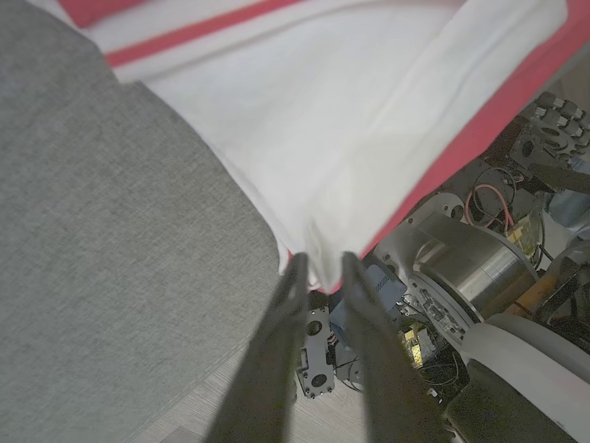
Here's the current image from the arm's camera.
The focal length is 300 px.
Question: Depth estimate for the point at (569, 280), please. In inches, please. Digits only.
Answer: 9.4

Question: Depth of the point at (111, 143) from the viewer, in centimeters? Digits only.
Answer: 11.0

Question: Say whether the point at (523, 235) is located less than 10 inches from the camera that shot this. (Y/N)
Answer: N.

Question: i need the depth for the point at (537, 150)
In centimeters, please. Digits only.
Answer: 41.9

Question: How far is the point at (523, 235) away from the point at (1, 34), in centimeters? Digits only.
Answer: 63.6

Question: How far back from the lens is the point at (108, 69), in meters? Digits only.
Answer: 0.102

